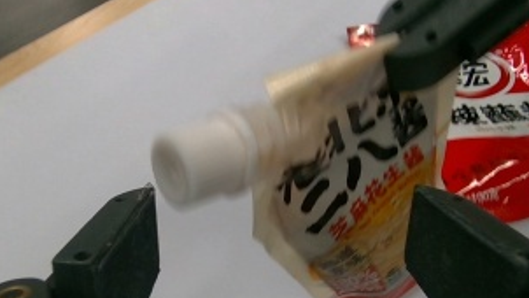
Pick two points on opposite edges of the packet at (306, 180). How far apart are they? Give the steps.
Actual span: about 6.6 cm
Endpoints: (263, 242), (384, 71)
Span in the image = sqrt((384 - 263)^2 + (242 - 71)^2) = 209 px
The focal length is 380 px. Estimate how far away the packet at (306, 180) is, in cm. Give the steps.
Distance = focal length * actual span / span in the image = 380 * 6.6 / 209 = 12.0 cm
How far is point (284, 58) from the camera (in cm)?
35.1
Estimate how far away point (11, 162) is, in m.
0.30
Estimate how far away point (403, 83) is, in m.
0.11
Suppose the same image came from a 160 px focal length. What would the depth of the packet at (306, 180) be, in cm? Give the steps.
Distance = focal length * actual span / span in the image = 160 * 6.6 / 209 = 5.1 cm
